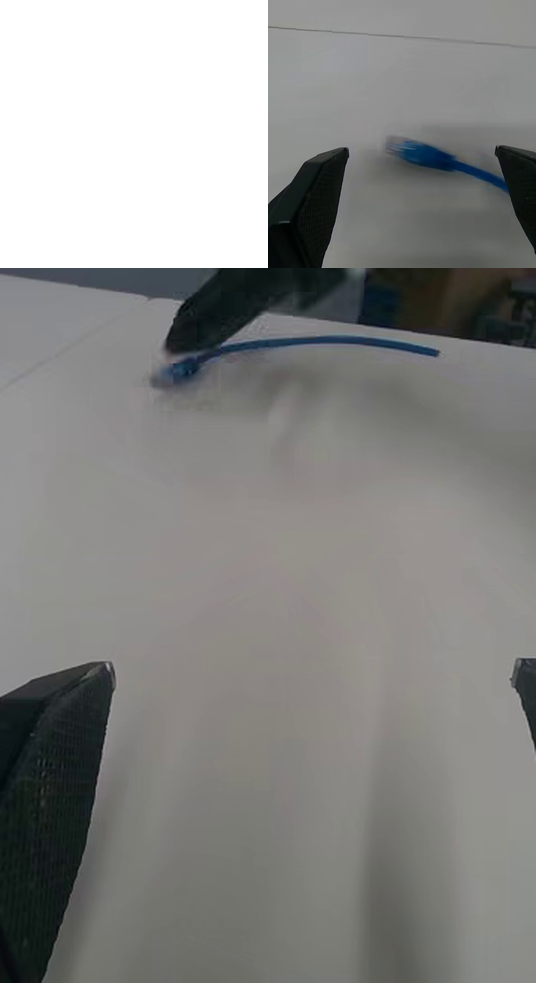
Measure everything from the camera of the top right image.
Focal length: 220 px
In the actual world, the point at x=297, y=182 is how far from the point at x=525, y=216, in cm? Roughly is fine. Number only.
8
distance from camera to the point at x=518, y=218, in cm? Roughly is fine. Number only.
8
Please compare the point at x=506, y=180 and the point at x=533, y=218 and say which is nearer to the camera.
point at x=533, y=218
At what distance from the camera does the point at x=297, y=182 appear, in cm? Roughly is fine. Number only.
7
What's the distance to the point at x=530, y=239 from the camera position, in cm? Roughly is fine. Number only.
8
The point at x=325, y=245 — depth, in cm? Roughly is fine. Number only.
7
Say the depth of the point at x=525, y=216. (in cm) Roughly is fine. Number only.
8
